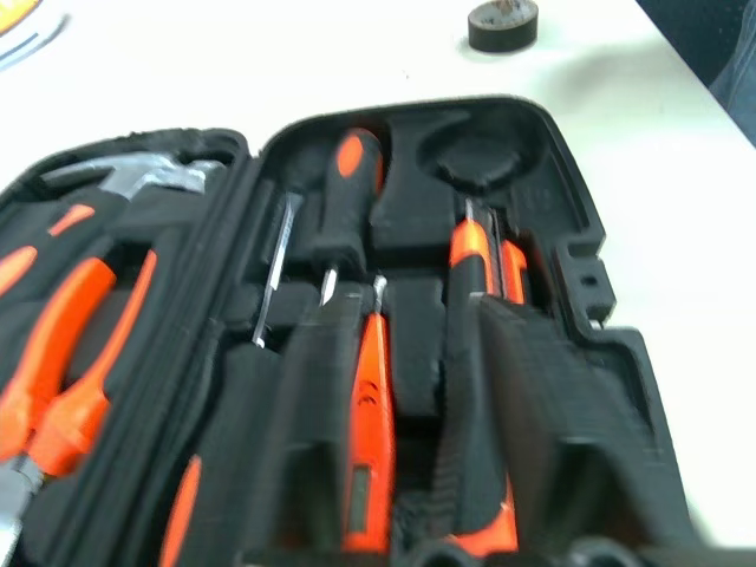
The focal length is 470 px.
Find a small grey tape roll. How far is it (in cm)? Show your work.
Position in the image: (502, 24)
Endpoints: (468, 26), (536, 26)
Size in the image = 536 - 468 = 68 px
Physical size ≈ 4.3 cm
Distance = focal length * physical size / size in the image = 470 * 4.3 / 68 = 29.7 cm
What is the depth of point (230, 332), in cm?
14.9
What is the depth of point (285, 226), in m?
0.18
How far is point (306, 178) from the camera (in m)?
0.21
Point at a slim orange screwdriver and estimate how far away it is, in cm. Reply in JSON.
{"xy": [369, 403], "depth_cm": 13.1}
